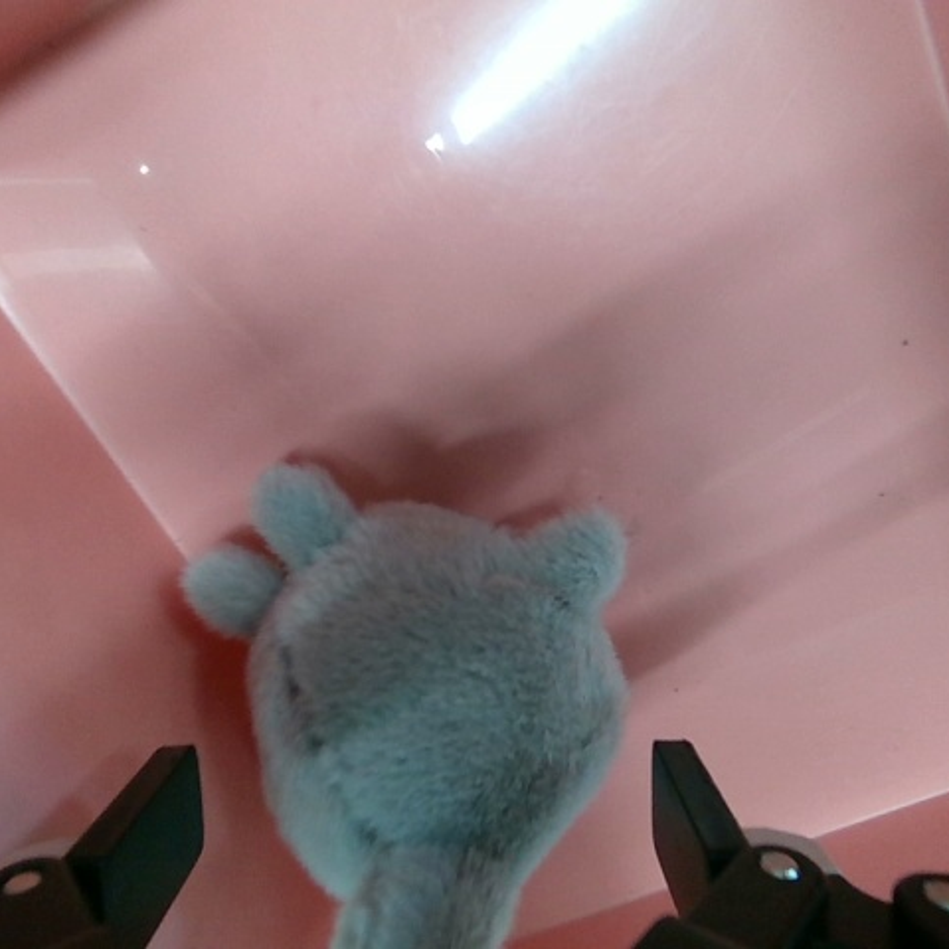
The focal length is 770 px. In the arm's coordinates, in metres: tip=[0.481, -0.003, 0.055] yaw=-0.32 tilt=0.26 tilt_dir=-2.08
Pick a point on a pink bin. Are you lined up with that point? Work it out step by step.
Pink bin: pixel (738, 275)
Spot straight below the gripper: (426, 756)
Error right in the picture ≈ 0.071 m
Error up in the picture ≈ 0.094 m
Picture right, in the arm's axes = (cos(yaw), sin(yaw)) = (cos(-0.32), sin(-0.32)) = (0.949, -0.315)
Picture up, in the arm's axes = (-sin(yaw), cos(yaw)) = (0.315, 0.949)
Move = error right × picture right + error up × picture up = 0.071 × (0.949, -0.315) + 0.094 × (0.315, 0.949) = (0.097, 0.067) m
Target = tip + move = (0.481, -0.003) + (0.097, 0.067) = (0.578, 0.064) m
Length of the move = √(0.097² + 0.067²) = 0.118 m
Lined up (within 0.02 m)? 0.118 ≥ 0.02, so no
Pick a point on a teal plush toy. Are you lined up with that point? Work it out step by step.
Teal plush toy: pixel (439, 687)
Spot straight below the gripper: (426, 756)
Error right in the picture ≈ 0.003 m
Error up in the picture ≈ 0.019 m
Picture right, in the arm's axes = (cos(yaw), sin(yaw)) = (cos(-0.32), sin(-0.32)) = (0.949, -0.315)
Picture up, in the arm's axes = (-sin(yaw), cos(yaw)) = (0.315, 0.949)
Move = error right × picture right + error up × picture up = 0.003 × (0.949, -0.315) + 0.019 × (0.315, 0.949) = (0.009, 0.017) m
Target = tip + move = (0.481, -0.003) + (0.009, 0.017) = (0.490, 0.014) m
Length of the move = √(0.009² + 0.017²) = 0.019 m
Lined up (within 0.02 m)? 0.019 < 0.02, so yes
